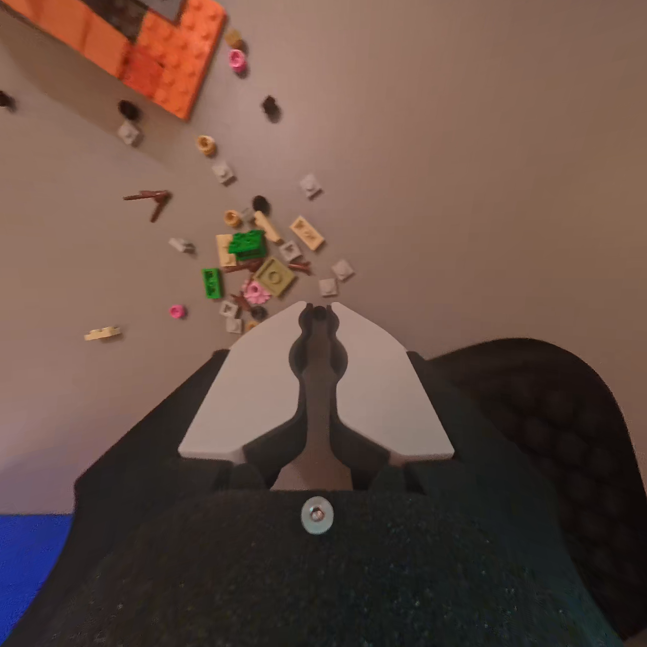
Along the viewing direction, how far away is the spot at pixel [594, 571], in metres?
0.137 m.

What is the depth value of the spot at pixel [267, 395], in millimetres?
77 mm.

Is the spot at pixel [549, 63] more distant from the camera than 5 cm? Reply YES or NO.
YES.

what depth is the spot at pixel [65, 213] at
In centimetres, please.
15.3 cm.

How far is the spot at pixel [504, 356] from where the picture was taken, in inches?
5.0 in.

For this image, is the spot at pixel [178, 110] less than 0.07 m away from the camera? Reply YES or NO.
NO.

